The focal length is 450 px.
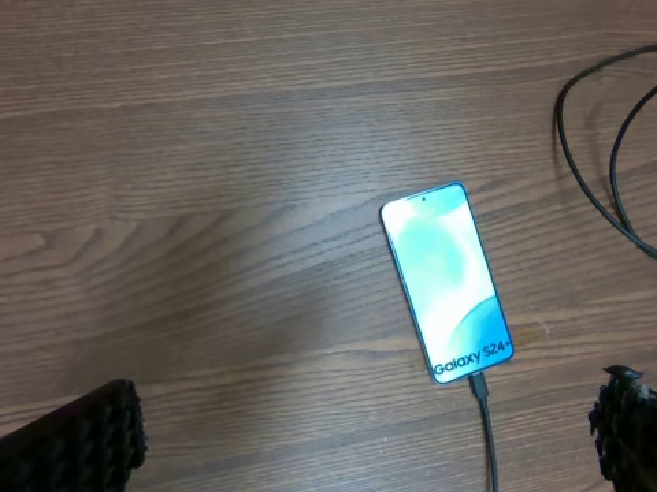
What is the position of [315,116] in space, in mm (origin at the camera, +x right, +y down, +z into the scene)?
(-10, -105, 364)

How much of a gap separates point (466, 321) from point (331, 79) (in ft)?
0.754

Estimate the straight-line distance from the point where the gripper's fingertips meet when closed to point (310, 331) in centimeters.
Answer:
26.9

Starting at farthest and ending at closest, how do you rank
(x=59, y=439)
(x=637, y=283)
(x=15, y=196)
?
(x=637, y=283) → (x=15, y=196) → (x=59, y=439)

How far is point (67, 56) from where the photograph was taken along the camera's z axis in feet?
1.131

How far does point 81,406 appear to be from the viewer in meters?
0.078

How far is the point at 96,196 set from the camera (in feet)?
1.134

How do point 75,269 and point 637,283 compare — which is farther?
point 637,283

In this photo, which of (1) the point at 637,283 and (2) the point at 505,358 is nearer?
(2) the point at 505,358

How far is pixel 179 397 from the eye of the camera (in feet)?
1.148

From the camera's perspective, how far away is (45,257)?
0.341 meters

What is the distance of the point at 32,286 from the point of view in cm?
34.0

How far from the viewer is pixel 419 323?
36.4cm

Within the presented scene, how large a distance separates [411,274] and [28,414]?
1.008 feet

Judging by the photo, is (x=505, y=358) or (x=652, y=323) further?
(x=652, y=323)

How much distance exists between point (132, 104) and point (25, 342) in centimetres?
19.4

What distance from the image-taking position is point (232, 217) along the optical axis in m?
0.356

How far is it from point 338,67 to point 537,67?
18.0 cm

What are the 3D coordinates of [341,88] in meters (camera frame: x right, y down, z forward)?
(0.011, -0.130, 0.367)

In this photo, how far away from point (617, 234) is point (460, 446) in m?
0.240

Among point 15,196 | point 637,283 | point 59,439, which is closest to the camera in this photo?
point 59,439

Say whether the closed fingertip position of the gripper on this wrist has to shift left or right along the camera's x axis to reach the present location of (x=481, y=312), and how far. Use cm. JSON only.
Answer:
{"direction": "right", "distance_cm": 12.4}

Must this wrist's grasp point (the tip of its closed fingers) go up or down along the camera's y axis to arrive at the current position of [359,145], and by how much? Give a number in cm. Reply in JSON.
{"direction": "up", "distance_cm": 11.7}

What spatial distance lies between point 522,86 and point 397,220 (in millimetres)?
169

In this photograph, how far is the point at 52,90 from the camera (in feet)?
1.127

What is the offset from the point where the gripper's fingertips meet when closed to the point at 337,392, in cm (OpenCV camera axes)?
(0.3, 8.6, 26.8)

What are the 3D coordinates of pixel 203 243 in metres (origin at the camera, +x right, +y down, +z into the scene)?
(-0.097, -0.002, 0.353)
